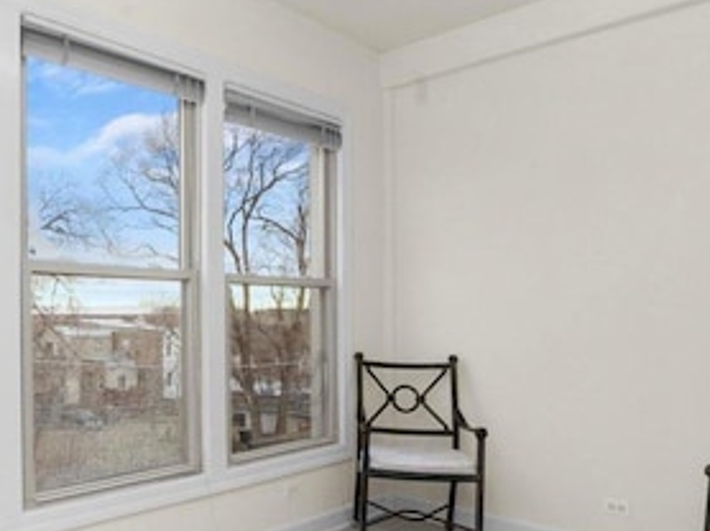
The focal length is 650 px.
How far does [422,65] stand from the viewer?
3948 millimetres

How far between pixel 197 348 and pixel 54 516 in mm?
970

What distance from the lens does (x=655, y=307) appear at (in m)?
3.12

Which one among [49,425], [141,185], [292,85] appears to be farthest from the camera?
[292,85]

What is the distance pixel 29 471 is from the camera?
2276 mm

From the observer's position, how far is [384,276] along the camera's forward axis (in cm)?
405

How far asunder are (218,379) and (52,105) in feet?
4.46

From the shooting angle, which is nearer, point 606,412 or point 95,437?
point 95,437

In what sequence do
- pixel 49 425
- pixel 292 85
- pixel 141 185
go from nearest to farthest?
1. pixel 49 425
2. pixel 141 185
3. pixel 292 85

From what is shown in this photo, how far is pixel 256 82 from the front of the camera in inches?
130

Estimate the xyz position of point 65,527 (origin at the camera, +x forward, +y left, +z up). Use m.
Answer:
(2.31, 1.11, -1.00)

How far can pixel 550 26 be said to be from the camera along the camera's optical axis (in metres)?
3.48

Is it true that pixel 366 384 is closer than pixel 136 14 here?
No

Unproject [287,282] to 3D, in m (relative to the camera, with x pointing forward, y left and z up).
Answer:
(3.53, 0.39, -0.11)

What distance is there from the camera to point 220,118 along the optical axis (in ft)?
10.2

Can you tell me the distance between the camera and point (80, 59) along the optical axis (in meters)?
2.61

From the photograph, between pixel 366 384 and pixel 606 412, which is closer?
pixel 606 412

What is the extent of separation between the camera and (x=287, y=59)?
11.5ft

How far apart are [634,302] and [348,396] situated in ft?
5.14

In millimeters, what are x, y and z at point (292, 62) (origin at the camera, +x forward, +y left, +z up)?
(3539, 354, 1040)

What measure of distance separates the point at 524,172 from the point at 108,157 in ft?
6.85

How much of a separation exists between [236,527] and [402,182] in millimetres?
2203

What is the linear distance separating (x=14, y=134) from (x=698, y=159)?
111 inches
